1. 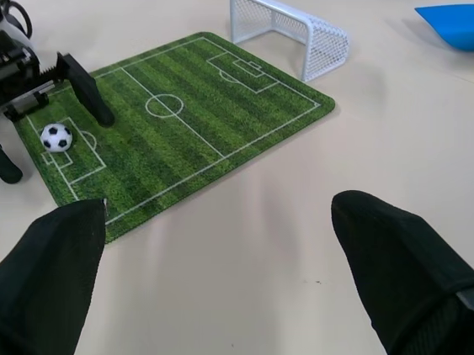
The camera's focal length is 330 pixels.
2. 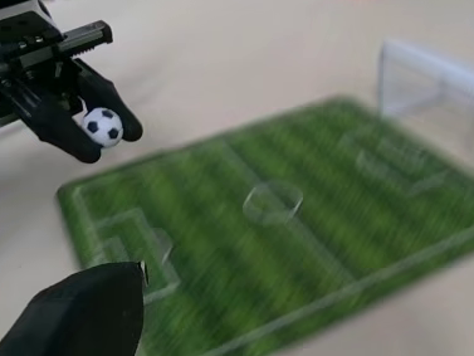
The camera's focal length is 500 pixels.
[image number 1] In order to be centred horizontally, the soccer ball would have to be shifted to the right.
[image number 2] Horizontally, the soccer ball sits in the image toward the left.
